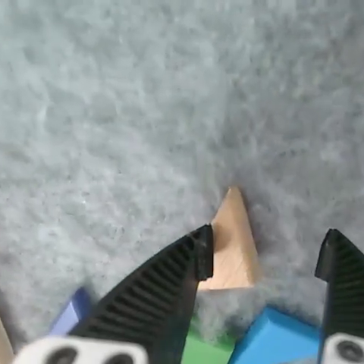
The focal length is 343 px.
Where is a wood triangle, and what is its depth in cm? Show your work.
Pixel: (231, 239)
Edge pixels: (227, 288), (244, 203)
Apparent size = √((244 - 227)² + (288 - 203)²) = 87 px
Actual size ≈ 3.1 cm
Distance = focal length × actual size / apparent size = 343 × 3.1 / 87 = 12.2 cm
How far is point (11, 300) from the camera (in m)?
0.145
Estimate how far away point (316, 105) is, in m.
0.107
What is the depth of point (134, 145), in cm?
11.5
